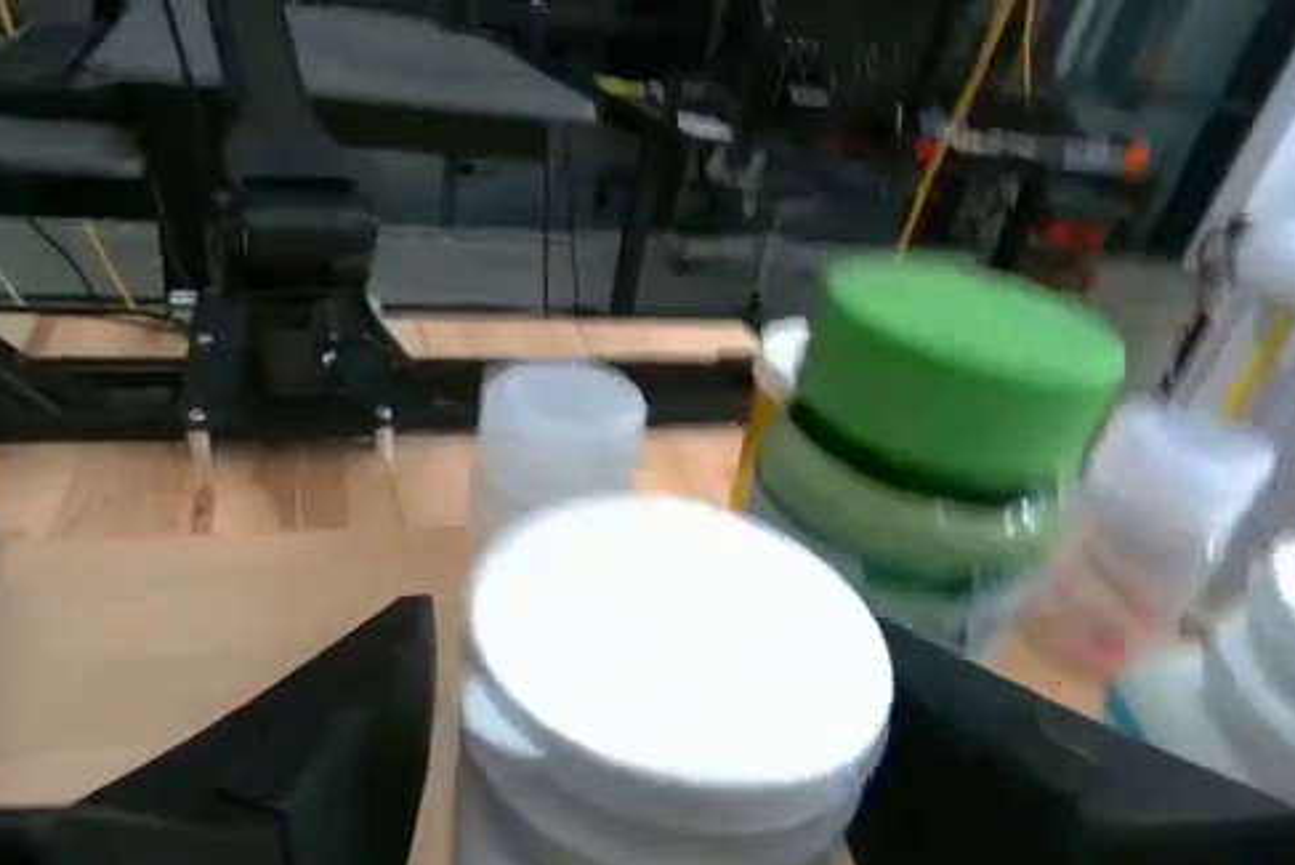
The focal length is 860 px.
* **the white bottle at <679, 688> observed depth:** 3 inches
